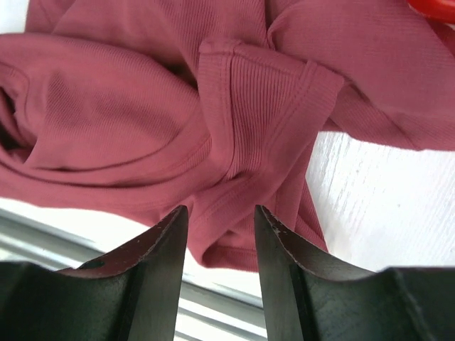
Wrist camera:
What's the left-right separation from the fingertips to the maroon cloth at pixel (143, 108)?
5.5 centimeters to the left

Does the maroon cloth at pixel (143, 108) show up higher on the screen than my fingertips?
yes

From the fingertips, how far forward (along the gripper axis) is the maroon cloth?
~7.8 centimeters

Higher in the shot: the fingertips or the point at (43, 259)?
the fingertips

